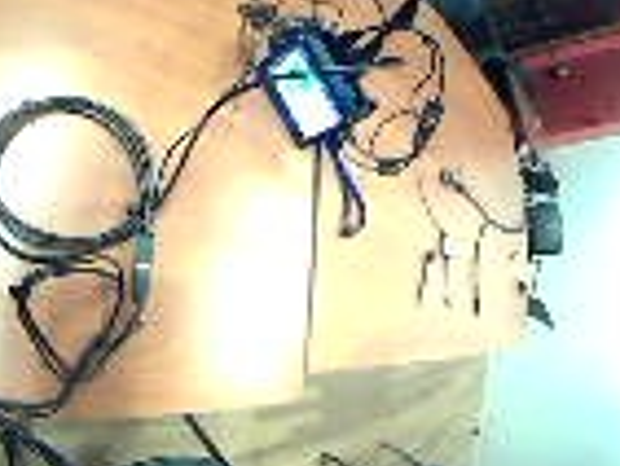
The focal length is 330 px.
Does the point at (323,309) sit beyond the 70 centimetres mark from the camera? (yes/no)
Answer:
No
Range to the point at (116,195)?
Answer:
I'd say 29.9 centimetres.
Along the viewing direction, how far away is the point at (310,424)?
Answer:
Approximately 173.8 centimetres.
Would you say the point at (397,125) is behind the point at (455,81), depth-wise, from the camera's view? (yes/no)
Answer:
No
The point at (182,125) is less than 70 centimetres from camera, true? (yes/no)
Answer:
Yes
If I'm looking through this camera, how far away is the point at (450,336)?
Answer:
Depth: 75.5 centimetres.
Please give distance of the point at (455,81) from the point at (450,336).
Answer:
I get 76.6 centimetres.
